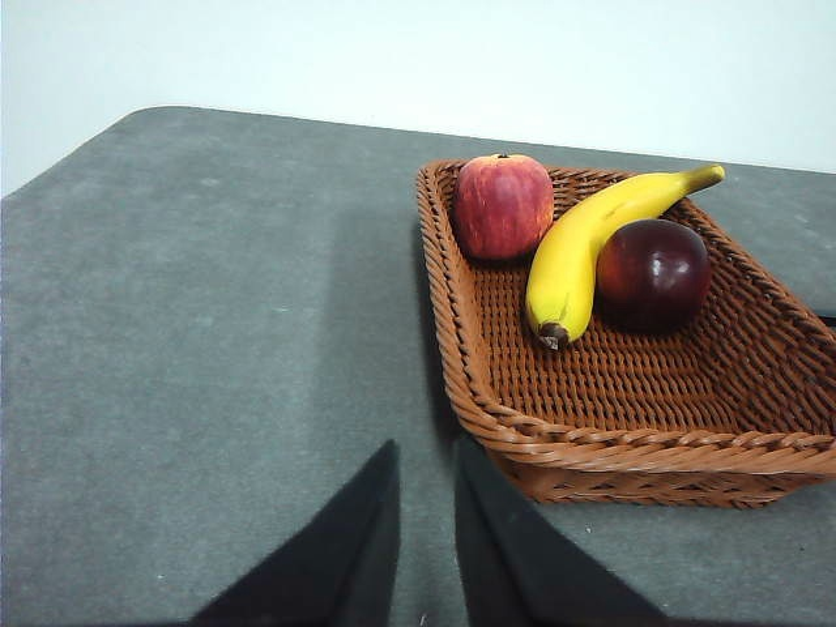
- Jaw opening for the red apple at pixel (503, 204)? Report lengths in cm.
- 6.6 cm
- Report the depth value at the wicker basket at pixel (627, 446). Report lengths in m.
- 0.209 m
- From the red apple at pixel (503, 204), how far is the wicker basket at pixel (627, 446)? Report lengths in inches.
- 8.1 in
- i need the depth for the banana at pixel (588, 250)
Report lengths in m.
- 0.364 m
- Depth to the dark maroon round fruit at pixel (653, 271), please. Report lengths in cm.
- 33.4 cm
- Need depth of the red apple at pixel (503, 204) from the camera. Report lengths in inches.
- 14.9 in
